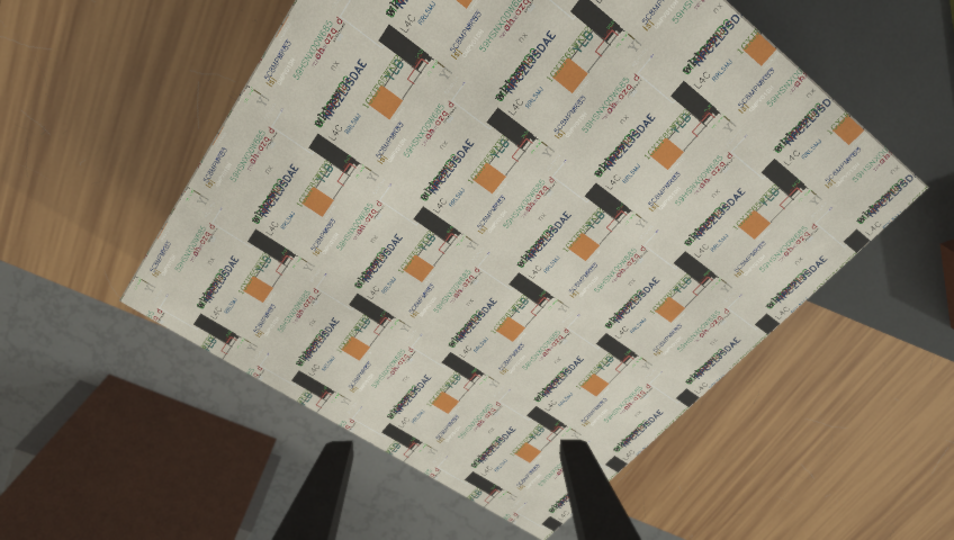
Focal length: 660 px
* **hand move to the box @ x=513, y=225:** 2.4 cm right, 1.3 cm up, 13.3 cm forward.
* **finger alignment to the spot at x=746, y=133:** 11.6 cm right, 5.2 cm up.
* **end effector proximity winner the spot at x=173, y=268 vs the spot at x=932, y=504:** The spot at x=173, y=268.
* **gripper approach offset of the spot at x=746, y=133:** 12.8 cm.
